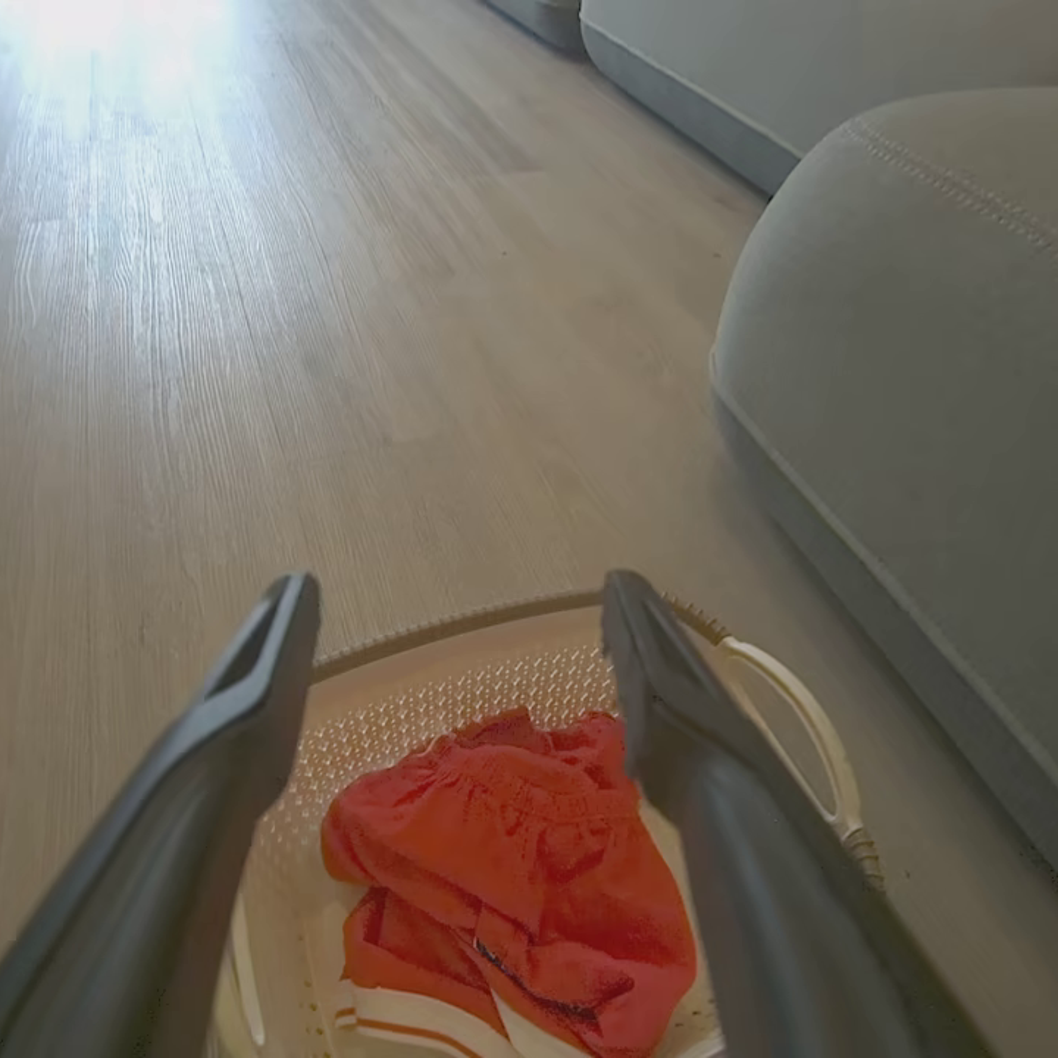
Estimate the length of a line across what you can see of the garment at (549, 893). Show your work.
Physical span ≈ 18.0 cm
Endpoints: (346, 963), (660, 855)
Apparent span = √((660 - 346)² + (963 - 855)²) = 332 px
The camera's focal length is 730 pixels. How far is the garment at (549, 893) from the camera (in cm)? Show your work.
Depth = focal length × physical span / apparent span = 730 × 18.0 / 332 = 39.6 cm
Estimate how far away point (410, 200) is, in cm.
109.6
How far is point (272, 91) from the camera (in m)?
1.385
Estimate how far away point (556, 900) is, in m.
0.376
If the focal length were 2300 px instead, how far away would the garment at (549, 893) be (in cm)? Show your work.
Depth = focal length × physical span / apparent span = 2300 × 18.0 / 332 = 124.7 cm
